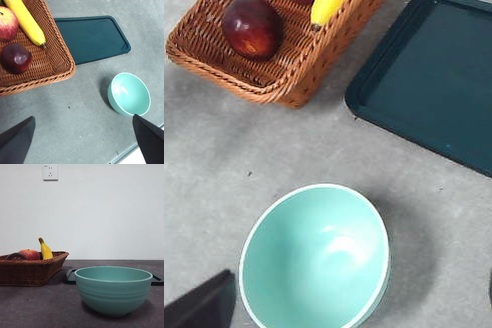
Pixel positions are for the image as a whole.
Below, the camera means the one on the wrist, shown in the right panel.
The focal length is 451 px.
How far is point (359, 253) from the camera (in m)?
0.385
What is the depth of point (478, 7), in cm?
45.3
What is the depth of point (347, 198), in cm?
35.9
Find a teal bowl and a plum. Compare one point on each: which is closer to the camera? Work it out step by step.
Teal bowl: at (316, 263), depth: about 38.6 cm
Plum: at (250, 27), depth: about 47.8 cm
Depths: 38.6 < 47.8
Closer: teal bowl
